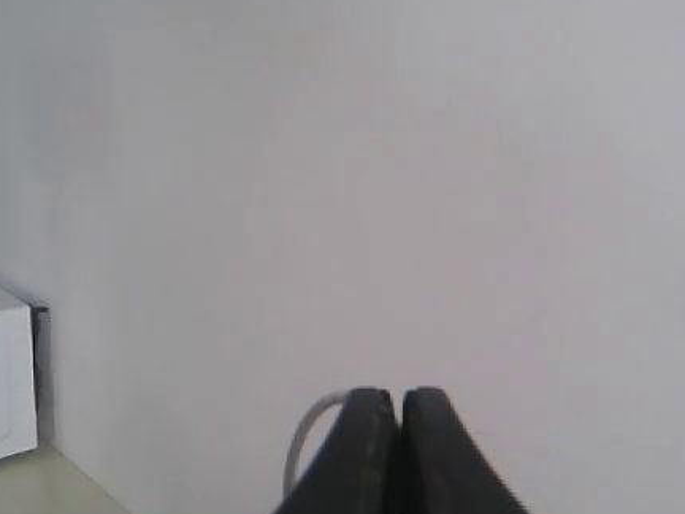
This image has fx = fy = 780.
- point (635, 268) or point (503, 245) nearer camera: Point (635, 268).
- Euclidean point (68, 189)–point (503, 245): 31.0 inches.
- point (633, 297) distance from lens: 19.6 inches.
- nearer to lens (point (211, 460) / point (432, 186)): Point (432, 186).
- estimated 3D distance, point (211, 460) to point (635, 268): 25.0 inches.
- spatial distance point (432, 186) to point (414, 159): 1.1 inches.
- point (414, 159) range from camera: 24.8 inches.
